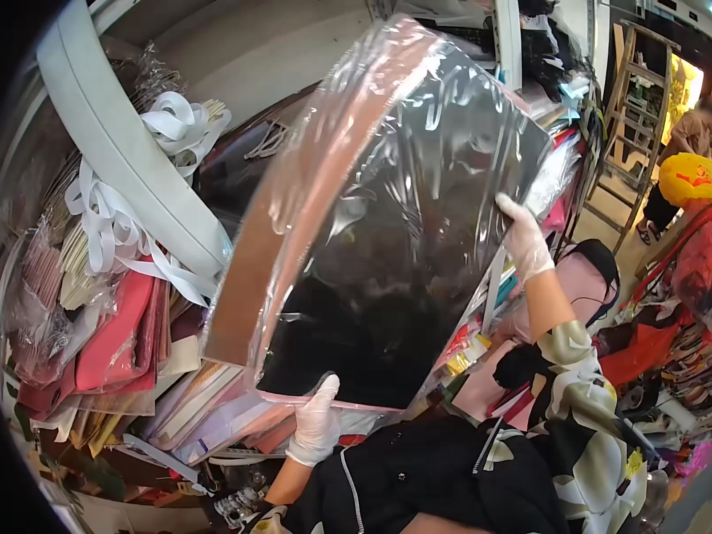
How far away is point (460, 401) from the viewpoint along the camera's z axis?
1.411 m

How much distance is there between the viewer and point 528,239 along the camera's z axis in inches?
14.70

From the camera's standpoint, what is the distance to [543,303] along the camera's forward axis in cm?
33.4

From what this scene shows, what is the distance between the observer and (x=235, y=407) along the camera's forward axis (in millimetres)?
500

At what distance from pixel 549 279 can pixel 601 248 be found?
2.980 ft

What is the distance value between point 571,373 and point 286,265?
370 millimetres

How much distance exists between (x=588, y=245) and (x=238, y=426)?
4.625 ft

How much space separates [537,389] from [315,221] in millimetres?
382

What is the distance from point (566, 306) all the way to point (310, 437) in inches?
16.60

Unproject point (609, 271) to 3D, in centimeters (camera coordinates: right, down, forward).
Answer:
(107.3, 2.2, 78.9)

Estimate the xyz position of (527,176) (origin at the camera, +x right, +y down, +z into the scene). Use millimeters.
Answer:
(286, -156, 376)

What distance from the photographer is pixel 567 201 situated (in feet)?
2.989

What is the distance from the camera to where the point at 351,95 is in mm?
282

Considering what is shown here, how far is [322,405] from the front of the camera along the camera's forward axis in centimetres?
31.8

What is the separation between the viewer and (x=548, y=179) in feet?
2.175

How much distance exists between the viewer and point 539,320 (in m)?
0.335

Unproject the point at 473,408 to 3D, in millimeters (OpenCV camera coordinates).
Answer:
(682, 862, 1376)
